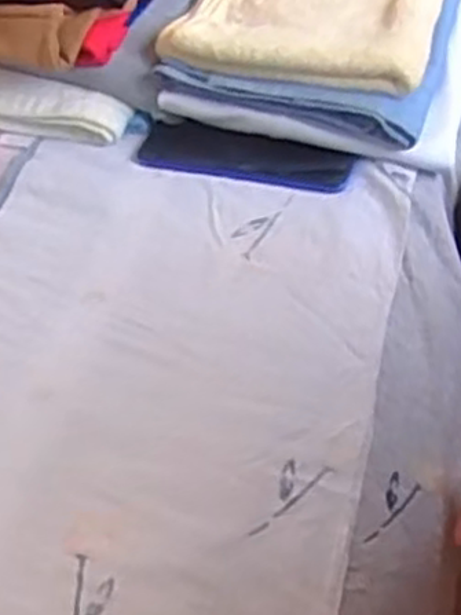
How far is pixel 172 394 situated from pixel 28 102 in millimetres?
301

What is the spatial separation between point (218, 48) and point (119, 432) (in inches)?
11.87

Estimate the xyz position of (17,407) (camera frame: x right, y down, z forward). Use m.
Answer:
(-0.127, 0.060, 0.564)

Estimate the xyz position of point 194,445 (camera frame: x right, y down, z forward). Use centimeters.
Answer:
(-2.0, 7.8, 53.3)

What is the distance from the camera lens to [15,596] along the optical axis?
1.584 feet

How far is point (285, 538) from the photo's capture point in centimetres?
50.7

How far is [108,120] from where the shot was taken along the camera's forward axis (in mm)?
717

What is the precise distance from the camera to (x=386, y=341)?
0.592 m

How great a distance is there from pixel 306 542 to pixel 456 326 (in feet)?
0.686

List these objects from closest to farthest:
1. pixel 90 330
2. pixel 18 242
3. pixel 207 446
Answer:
1. pixel 207 446
2. pixel 90 330
3. pixel 18 242

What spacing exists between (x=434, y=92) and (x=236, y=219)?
0.179 m

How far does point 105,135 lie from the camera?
718mm

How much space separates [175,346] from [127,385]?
0.040 m

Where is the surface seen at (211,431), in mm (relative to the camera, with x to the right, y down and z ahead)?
(-11, 71, 539)

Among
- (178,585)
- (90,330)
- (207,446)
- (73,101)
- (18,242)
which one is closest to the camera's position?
(178,585)

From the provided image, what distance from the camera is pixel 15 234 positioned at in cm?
66.2

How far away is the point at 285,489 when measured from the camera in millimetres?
522

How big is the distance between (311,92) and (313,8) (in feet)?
0.332

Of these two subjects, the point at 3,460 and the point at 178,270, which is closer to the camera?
the point at 3,460

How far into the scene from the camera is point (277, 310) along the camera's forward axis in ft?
1.959

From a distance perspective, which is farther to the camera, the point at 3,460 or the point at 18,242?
the point at 18,242

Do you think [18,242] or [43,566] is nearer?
[43,566]

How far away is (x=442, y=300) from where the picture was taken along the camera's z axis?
64.0cm
